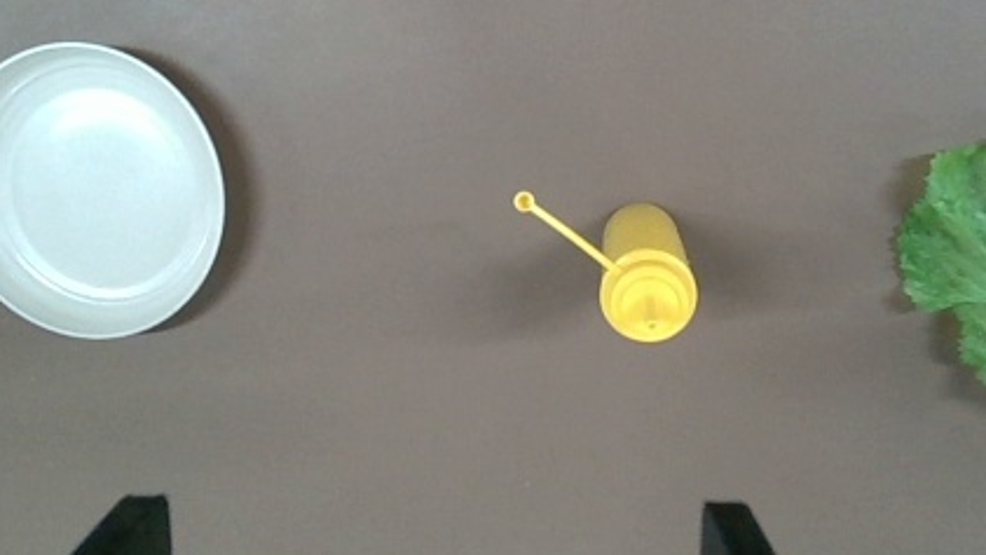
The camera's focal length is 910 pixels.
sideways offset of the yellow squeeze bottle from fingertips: right 8.2 centimeters
